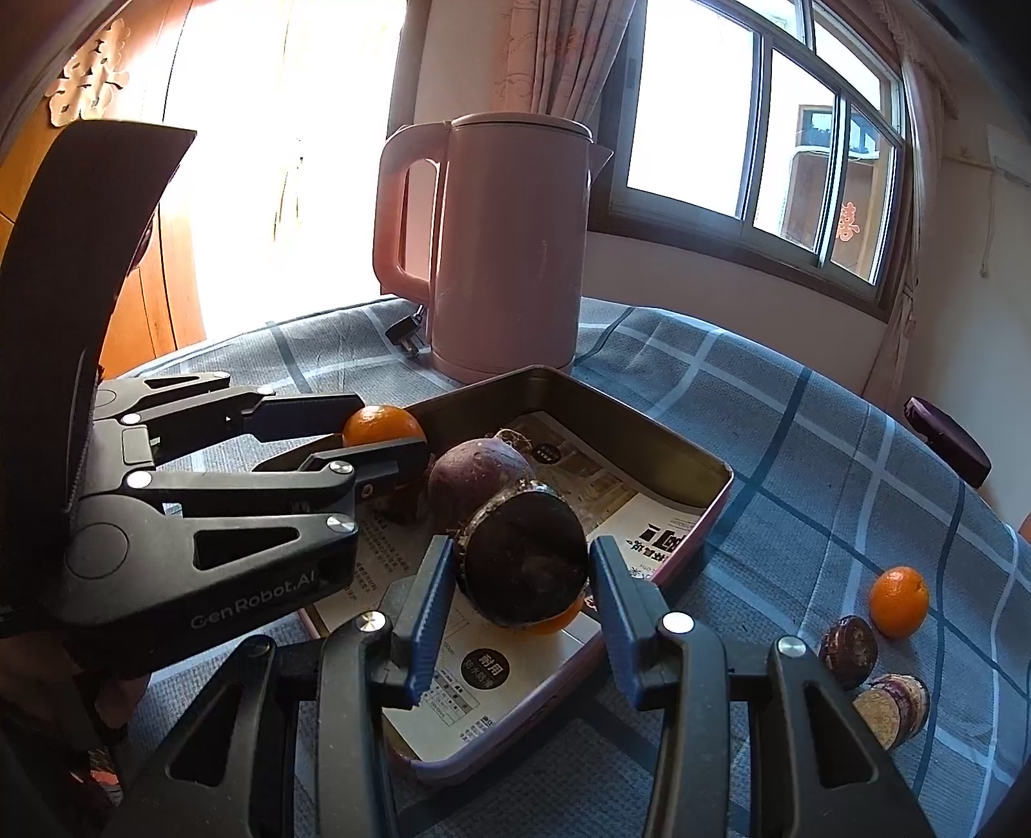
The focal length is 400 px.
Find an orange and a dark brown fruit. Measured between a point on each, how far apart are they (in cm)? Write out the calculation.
Orange: at (377, 423), depth ~ 15.5 cm
Dark brown fruit: at (474, 469), depth ~ 16.6 cm
Offset in the image plane ~ 4.4 cm
Depth offset = 16.6 - 15.5 = 1.1 cm
Total distance = sqrt(offset in the image plane**2 + depth offset**2) = sqrt(4.4**2 + 1.1**2) = 4.5 cm
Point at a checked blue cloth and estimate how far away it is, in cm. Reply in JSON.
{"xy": [839, 496], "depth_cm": 24.5}
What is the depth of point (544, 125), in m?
0.216
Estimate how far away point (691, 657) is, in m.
0.063
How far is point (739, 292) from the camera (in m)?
1.162
